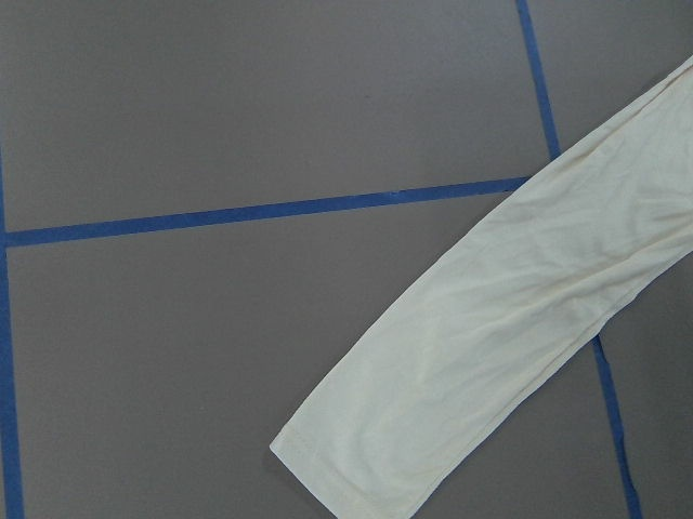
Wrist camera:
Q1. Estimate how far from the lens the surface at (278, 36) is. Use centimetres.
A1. 37.4 cm

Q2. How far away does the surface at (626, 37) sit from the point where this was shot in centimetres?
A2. 42.1 cm

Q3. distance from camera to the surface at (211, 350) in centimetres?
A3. 33.4 cm

